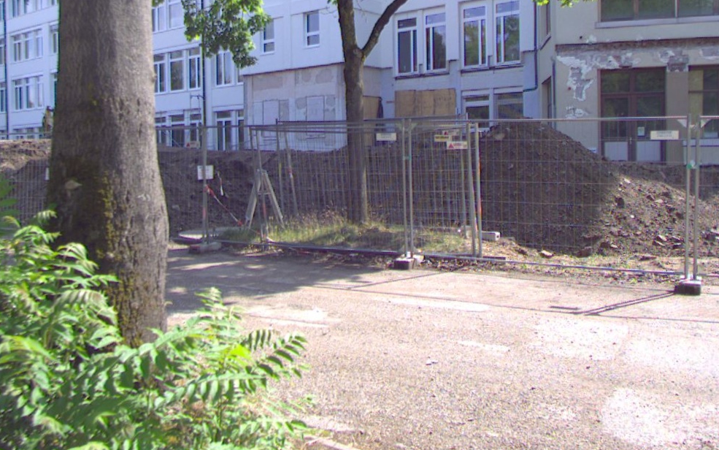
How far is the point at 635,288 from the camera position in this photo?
29.2ft

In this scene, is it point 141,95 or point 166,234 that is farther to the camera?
point 141,95

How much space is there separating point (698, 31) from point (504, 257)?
20124mm

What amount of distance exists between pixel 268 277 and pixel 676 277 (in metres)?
5.04

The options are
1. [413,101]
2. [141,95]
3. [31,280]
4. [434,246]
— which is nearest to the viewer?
[31,280]

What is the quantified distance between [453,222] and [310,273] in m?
4.32

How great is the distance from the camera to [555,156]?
1377 cm

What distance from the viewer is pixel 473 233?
1028 centimetres

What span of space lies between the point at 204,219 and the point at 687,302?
29.1 feet

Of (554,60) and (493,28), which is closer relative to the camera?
(554,60)

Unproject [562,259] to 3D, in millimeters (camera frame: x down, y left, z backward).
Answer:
(461, -2889, -10920)

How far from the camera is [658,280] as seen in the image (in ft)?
30.8

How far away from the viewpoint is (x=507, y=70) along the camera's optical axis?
34.2 metres

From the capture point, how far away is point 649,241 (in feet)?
39.7

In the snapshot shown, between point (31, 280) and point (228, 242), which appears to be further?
point (228, 242)

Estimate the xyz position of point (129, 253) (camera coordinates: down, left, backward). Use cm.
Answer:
(43, 351, -1079)

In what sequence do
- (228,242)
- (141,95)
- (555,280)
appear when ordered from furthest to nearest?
(141,95) → (228,242) → (555,280)

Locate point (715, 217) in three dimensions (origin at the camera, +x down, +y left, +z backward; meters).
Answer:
(-0.16, -6.10, -13.31)

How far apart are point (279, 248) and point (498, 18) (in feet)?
85.5

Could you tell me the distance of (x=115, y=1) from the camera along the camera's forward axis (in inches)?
123

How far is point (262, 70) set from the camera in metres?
38.5

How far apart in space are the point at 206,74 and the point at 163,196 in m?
32.9

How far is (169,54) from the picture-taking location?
158 feet
